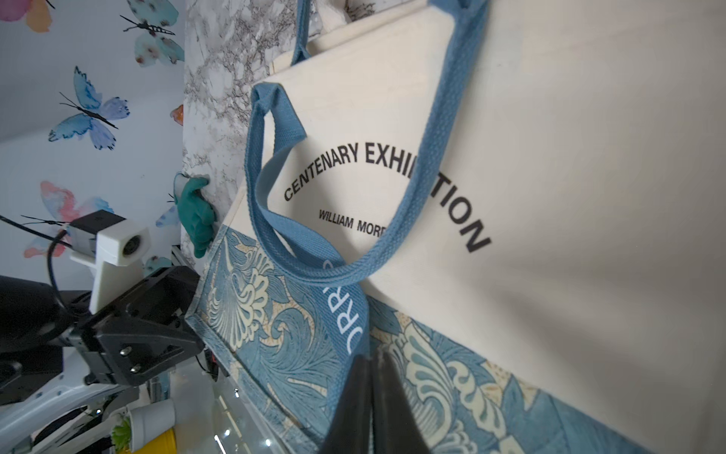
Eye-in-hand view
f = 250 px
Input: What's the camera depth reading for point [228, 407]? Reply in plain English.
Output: It's about 44.2 centimeters away.
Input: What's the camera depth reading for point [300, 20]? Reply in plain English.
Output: It's about 21.1 centimeters away.
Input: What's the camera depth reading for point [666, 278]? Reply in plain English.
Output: It's about 8.0 centimeters away.
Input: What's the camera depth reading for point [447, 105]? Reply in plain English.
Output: It's about 10.5 centimeters away.
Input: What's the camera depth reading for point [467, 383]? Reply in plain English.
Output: It's about 12.5 centimeters away.
